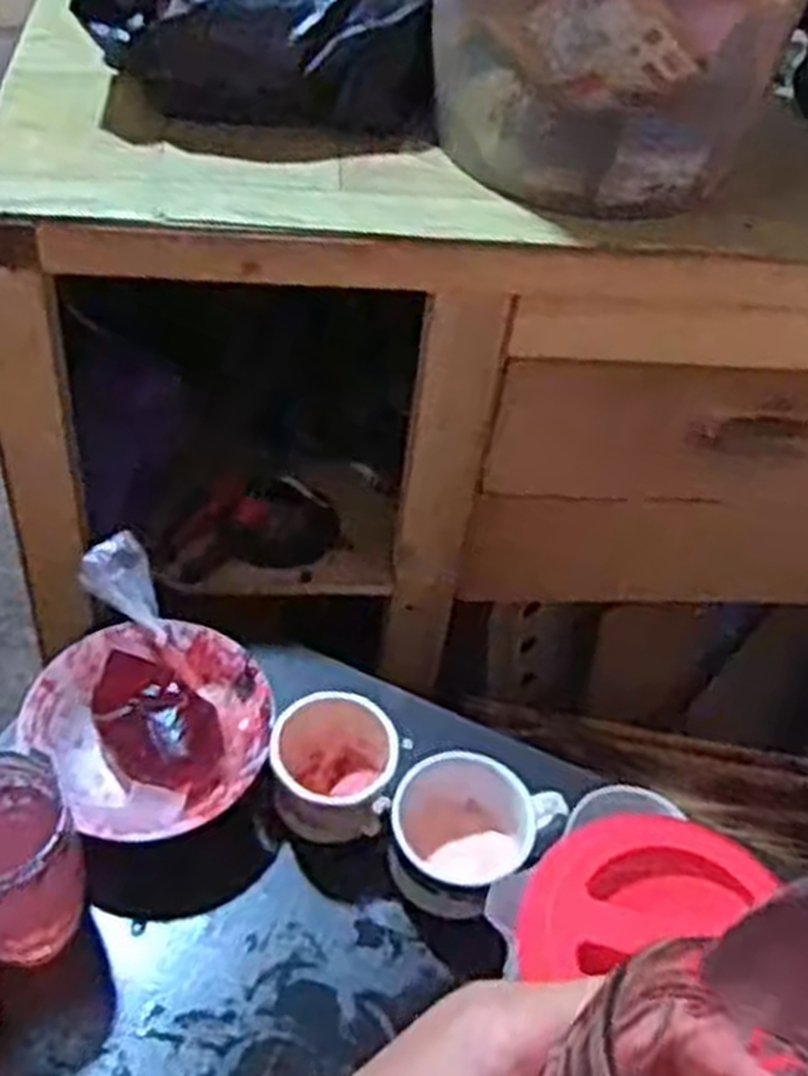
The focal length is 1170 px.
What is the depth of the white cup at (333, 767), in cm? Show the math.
Edge pixels: (333, 690), (333, 844)
True size ≈ 9.7 cm
Size in pixels = 844 - 690 = 154 px
Depth = focal length * true size / size in pixels = 1170 * 9.7 / 154 = 73.7 cm
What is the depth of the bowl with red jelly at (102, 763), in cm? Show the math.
Edge pixels: (12, 726), (271, 726)
True size ≈ 16.5 cm
Size in pixels = 271 - 12 = 259 px
Depth = focal length * true size / size in pixels = 1170 * 16.5 / 259 = 74.5 cm
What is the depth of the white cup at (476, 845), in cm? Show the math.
Edge pixels: (508, 767), (401, 895)
True size ≈ 10.2 cm
Size in pixels = sqrt((508 - 401)^2 + (895 - 767)^2) = 167 px
Depth = focal length * true size / size in pixels = 1170 * 10.2 / 167 = 71.5 cm
